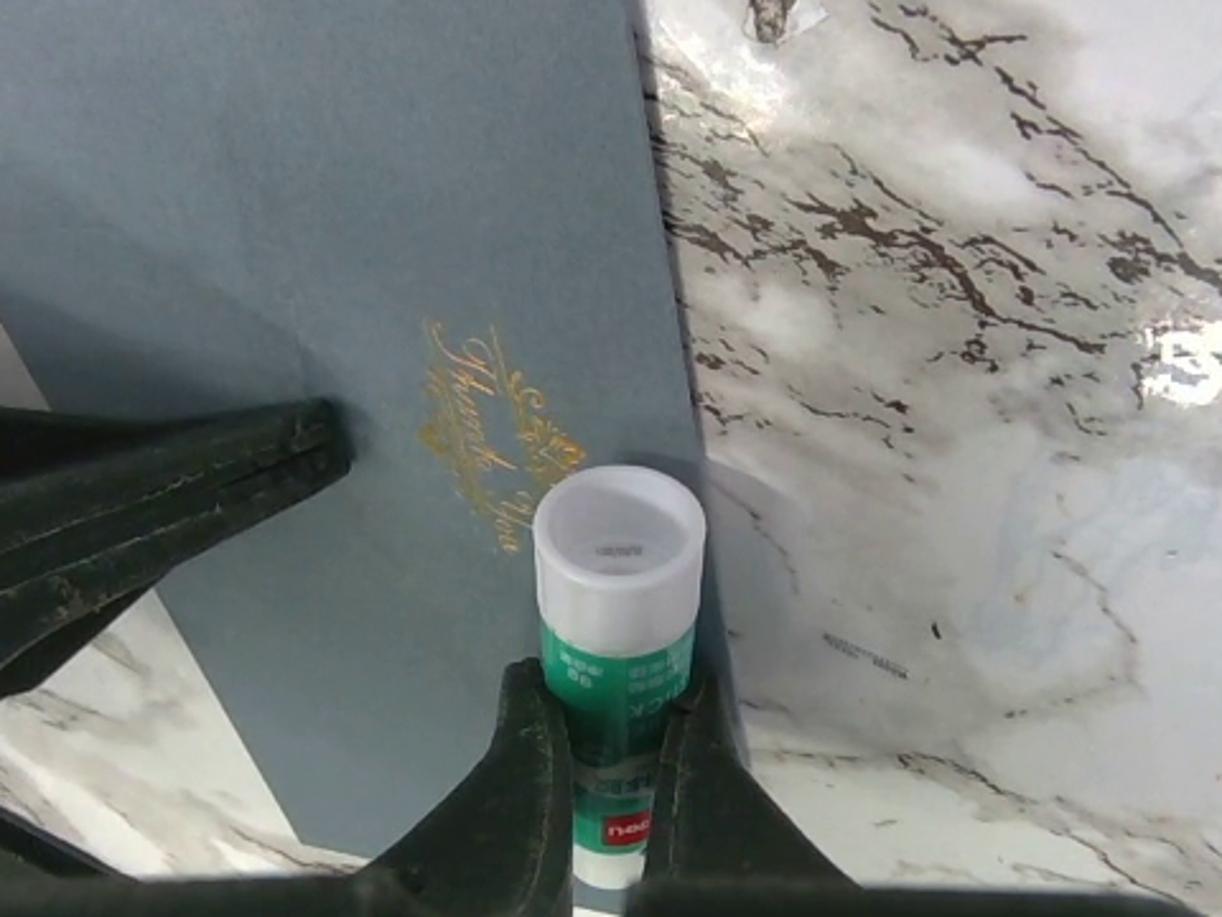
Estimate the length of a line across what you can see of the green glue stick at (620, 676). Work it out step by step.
Physical size ~ 1.8 cm
Edges: (546, 676), (688, 676)
Size in pixels = 688 - 546 = 142 px
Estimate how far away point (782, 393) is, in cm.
11.5
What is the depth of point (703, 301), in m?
0.111
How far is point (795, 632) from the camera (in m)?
0.137
